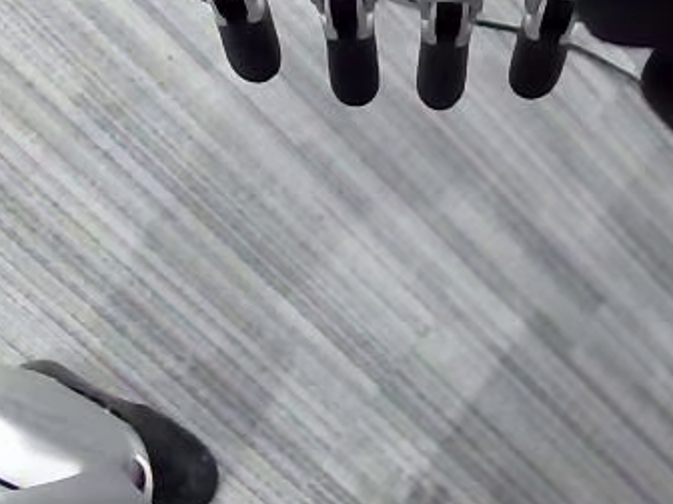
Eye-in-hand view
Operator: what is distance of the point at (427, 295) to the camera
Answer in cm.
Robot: Approximately 66.6 cm.
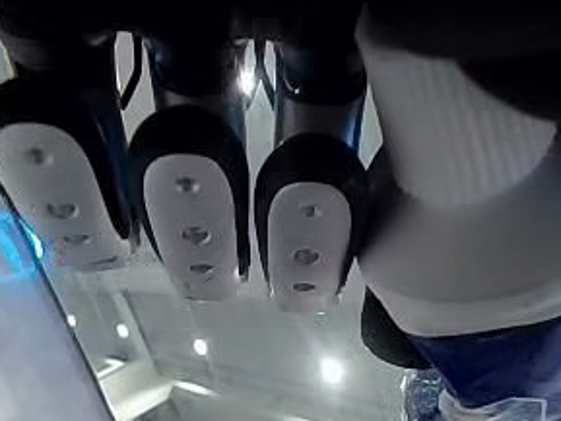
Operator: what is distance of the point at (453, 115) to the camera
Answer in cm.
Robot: Approximately 6.3 cm.
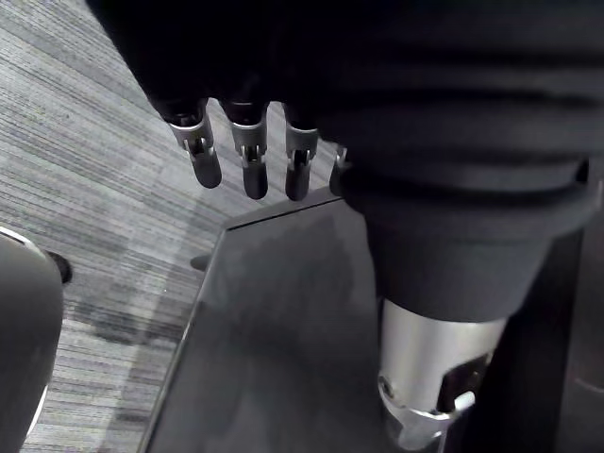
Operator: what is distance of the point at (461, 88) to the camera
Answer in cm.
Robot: Approximately 3.9 cm.
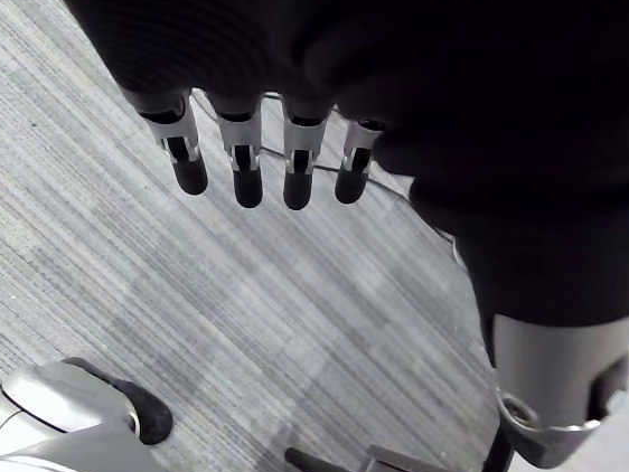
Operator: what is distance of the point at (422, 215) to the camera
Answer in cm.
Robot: Approximately 6.3 cm.
